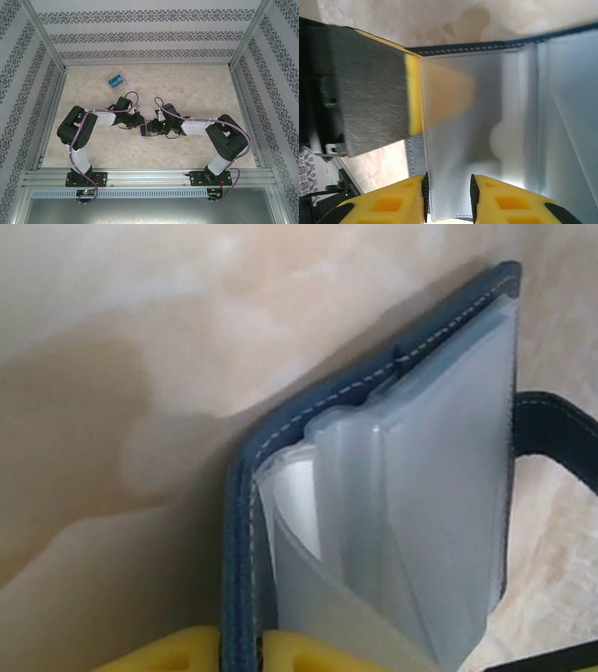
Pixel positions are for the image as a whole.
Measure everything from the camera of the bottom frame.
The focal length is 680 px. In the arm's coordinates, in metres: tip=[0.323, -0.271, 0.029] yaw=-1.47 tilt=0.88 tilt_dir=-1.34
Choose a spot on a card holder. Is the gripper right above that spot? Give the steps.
Card holder: pixel (242, 534)
Going straight down, the gripper lands at: (171, 624)
Gap right in the picture: about 0.005 m
Gap up in the picture: about 0.018 m
Picture right, in the arm's axes = (cos(yaw), sin(yaw)) = (cos(-1.47), sin(-1.47)) = (0.101, -0.995)
Picture up, in the arm's axes = (-sin(yaw), cos(yaw)) = (0.995, 0.101)
Move = gap right * picture right + gap up * picture up = 0.005 * (0.101, -0.995) + 0.018 * (0.995, 0.101) = (0.018, -0.003) m
Target = tip + move = (0.323, -0.271) + (0.018, -0.003) = (0.341, -0.274) m
Length of the move = sqrt(0.018^2 + (-0.003)^2) = 0.018 m
Lined up (within 0.02 m)? 0.018 < 0.02, so yes
